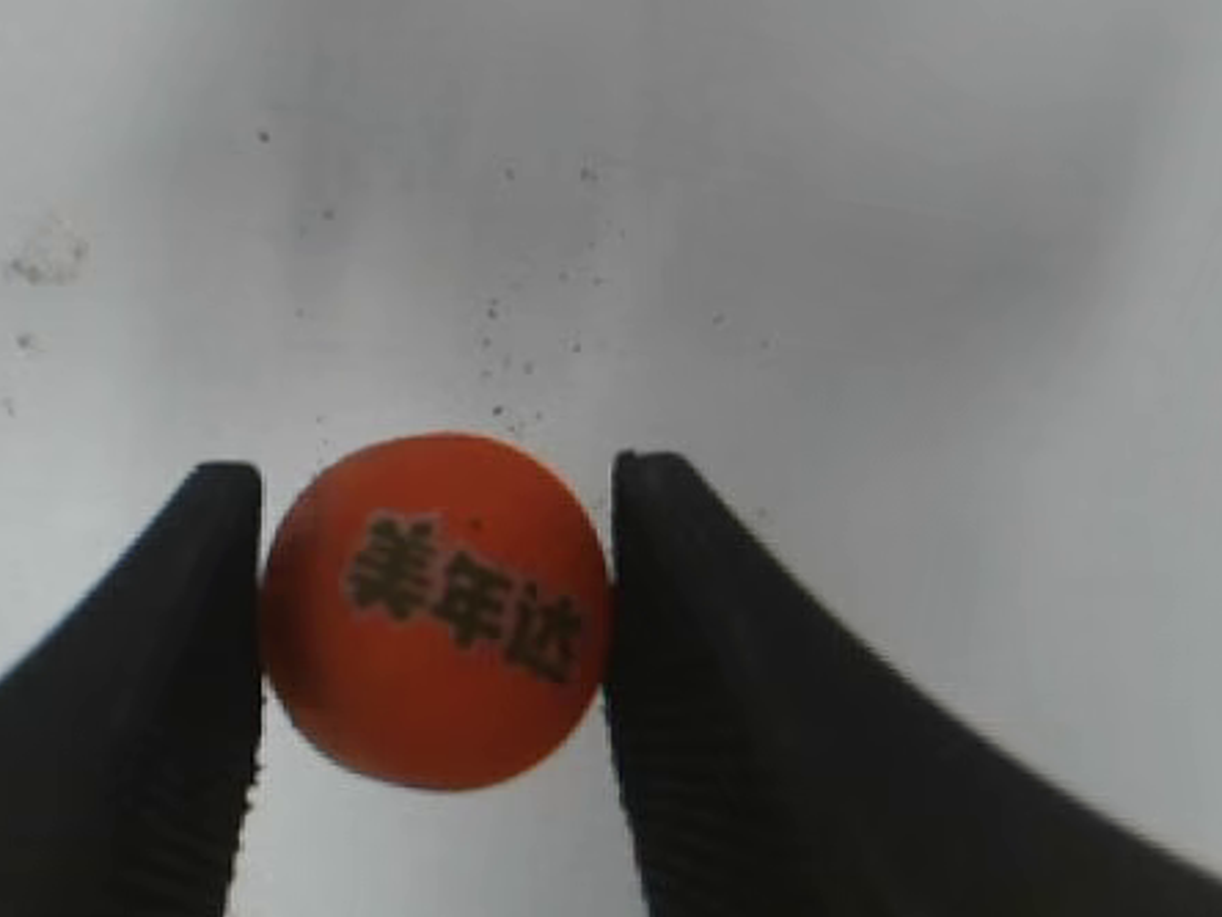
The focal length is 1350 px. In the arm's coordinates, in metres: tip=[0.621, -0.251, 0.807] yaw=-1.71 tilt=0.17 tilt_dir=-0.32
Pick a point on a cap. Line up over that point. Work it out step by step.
Cap: at (436, 609)
Going straight down, the gripper lands at: (444, 571)
Error right in the image: about -0.002 m
Error up in the image: about 0.006 m (measured in the arm's xy plane; from this camera angle, the point appears below the landing spot)
Image right, in the arm's axes = (cos(yaw), sin(yaw)) = (cos(-1.71), sin(-1.71)) = (-0.139, -0.990)
Image up, in the arm's axes = (-sin(yaw), cos(yaw)) = (0.990, -0.139)
Move = error right * image right + error up * image up = -0.002 * (-0.139, -0.990) + 0.006 * (0.990, -0.139) = (0.006, 0.001) m
Target = tip + move = (0.621, -0.251) + (0.006, 0.001) = (0.627, -0.250) m
Distance to move = sqrt(0.006^2 + 0.001^2) = 0.006 m
Lined up before moving (within 0.02 m)? 0.006 < 0.02, so yes
